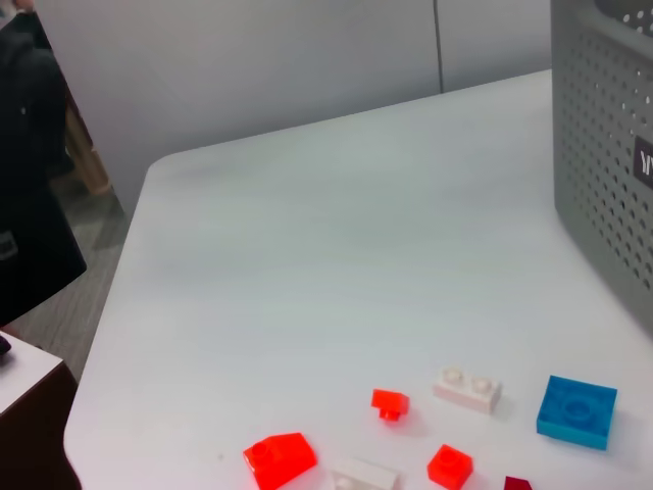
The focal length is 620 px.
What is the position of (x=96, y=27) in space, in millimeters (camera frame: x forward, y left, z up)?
(612, 231, 217)

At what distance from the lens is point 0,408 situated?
68.8 centimetres

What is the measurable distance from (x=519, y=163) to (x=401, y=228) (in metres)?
0.12

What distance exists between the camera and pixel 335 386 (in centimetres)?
35.2

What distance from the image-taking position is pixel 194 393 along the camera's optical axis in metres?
0.37

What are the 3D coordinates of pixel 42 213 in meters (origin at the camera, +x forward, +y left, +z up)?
(0.641, 0.298, 0.035)

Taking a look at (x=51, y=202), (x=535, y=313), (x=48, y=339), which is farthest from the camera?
(x=48, y=339)

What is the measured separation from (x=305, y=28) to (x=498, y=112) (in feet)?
0.69

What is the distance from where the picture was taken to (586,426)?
0.29 meters

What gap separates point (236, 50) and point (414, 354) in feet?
1.34

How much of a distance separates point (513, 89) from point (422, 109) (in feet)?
0.31

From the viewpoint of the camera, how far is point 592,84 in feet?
1.06

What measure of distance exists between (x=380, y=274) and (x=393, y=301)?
0.03 meters

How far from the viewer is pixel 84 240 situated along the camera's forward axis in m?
2.02

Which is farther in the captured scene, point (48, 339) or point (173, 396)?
point (48, 339)

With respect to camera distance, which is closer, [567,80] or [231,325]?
[567,80]

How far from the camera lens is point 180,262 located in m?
0.49

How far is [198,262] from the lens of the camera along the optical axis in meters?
0.48

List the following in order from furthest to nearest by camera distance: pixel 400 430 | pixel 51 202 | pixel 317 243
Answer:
1. pixel 51 202
2. pixel 317 243
3. pixel 400 430

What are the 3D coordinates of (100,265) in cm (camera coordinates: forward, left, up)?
(187.4, 69.9, -5.3)

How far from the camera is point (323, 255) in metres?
0.46

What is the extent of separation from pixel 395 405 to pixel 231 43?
17.57 inches

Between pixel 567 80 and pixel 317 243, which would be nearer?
pixel 567 80
